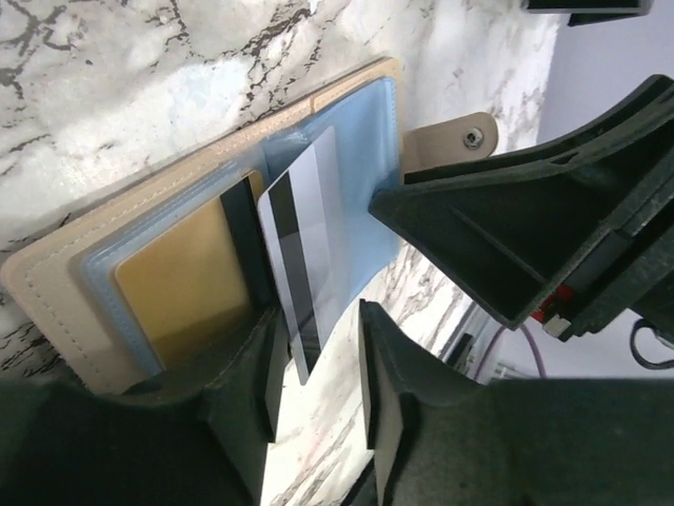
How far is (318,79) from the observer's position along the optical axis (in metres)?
0.147

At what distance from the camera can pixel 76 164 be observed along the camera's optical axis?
3.58 inches

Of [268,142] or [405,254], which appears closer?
[268,142]

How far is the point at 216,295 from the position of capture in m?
0.123

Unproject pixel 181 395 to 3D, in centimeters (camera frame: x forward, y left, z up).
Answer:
(6.5, 2.5, -2.2)

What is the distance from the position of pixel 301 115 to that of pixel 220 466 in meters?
0.110

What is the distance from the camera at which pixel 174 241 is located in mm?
108

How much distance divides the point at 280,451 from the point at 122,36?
0.608 ft

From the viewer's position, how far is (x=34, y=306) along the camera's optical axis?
0.090 meters

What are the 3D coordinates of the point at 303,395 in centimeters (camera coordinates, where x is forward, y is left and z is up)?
(20.7, 1.9, -6.9)

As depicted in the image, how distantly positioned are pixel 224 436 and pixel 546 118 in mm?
532

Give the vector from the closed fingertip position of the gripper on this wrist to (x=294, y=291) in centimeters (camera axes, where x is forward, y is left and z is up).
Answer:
(0.1, 1.0, 0.7)

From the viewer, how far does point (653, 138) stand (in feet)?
0.434

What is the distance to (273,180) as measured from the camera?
5.17 inches

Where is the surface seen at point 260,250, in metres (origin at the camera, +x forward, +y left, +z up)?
(0.133, 0.026, 0.003)

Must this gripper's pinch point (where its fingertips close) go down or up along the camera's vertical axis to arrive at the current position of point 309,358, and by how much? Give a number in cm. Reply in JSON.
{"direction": "down", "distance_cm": 2.3}

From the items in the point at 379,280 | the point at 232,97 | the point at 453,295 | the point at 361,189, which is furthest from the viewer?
the point at 453,295

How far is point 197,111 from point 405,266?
0.181 m

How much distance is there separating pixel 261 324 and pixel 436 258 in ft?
0.300

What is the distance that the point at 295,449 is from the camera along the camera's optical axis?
0.217 metres

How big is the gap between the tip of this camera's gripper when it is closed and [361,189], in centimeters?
5.7

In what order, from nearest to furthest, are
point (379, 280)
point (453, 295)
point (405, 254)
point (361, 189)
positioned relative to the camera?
1. point (361, 189)
2. point (379, 280)
3. point (405, 254)
4. point (453, 295)

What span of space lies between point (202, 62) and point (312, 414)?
0.580 feet

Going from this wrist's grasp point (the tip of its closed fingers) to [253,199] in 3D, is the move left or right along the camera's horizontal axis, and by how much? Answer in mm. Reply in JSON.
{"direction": "left", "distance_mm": 20}

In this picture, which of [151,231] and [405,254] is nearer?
[151,231]

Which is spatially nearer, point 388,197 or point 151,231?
point 151,231

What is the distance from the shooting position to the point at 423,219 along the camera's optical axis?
0.585 feet
